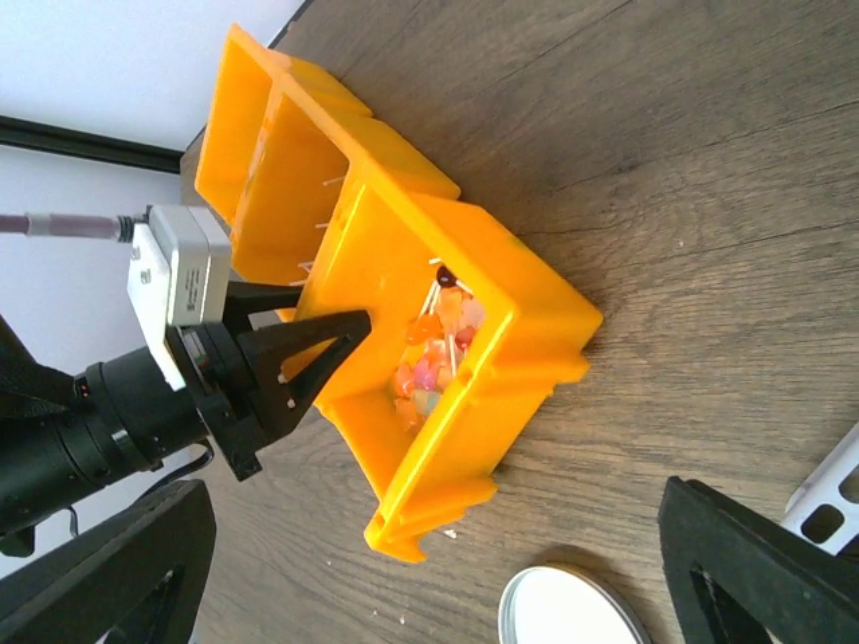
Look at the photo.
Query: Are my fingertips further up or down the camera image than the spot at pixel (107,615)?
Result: Up
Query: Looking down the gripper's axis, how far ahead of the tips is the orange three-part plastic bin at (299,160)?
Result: 29.9 cm
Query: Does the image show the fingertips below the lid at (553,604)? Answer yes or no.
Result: No
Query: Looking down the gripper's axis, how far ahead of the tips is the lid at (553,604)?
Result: 10.6 cm
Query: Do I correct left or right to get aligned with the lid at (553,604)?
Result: Right
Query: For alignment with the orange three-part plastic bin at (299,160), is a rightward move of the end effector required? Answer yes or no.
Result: No
